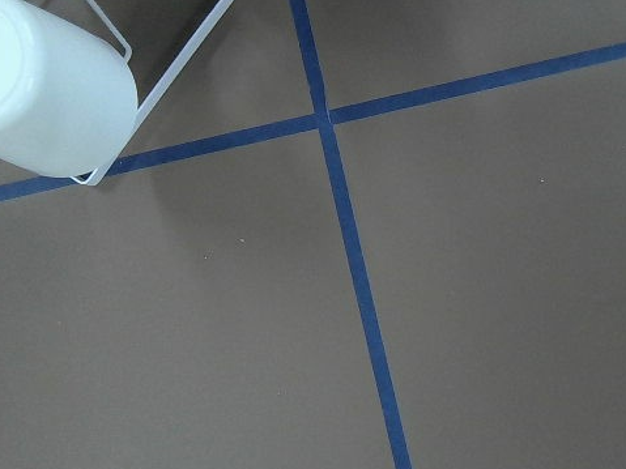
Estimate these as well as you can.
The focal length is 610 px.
Give the depth of the spot at pixel (x=477, y=370) relative to the camera. Measure in centimetres. Reply in plain English.
The depth at the spot at pixel (x=477, y=370) is 38.2 centimetres.
Give the depth of the spot at pixel (x=588, y=416) relative to the camera. Measure in centimetres. Reply in plain English.
The depth at the spot at pixel (x=588, y=416) is 37.9 centimetres.
Give the depth of the spot at pixel (x=553, y=116) relative to the camera. Measure in centimetres. Reply in plain English.
The depth at the spot at pixel (x=553, y=116) is 38.0 centimetres.
Give the depth of the spot at pixel (x=524, y=144) relative to the camera. Measure in centimetres. Reply in plain English.
The depth at the spot at pixel (x=524, y=144) is 38.1 centimetres.
Give the depth of the spot at pixel (x=255, y=282) relative to the camera. Measure in centimetres. Reply in plain English.
The depth at the spot at pixel (x=255, y=282) is 39.0 centimetres.
